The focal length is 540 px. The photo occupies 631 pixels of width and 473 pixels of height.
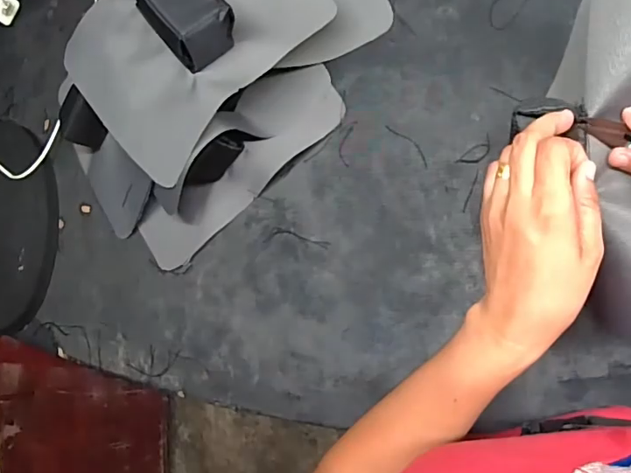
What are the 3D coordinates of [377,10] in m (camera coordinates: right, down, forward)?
(0.056, -0.230, 0.517)

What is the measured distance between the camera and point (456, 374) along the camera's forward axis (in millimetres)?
320

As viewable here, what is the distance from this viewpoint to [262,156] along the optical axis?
1.773 feet

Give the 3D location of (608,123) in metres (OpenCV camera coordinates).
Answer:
(0.184, -0.070, 0.300)

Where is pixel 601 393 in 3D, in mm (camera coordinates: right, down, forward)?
(231, 145, 405)

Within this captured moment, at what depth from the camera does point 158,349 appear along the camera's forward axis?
566mm

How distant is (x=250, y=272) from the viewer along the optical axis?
533 millimetres

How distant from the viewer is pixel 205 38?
447mm

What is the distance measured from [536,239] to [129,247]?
468mm

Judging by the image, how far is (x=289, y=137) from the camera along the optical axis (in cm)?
52.9

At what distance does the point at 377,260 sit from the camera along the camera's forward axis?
49.0 cm

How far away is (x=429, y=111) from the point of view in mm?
489

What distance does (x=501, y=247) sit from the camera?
11.57 inches
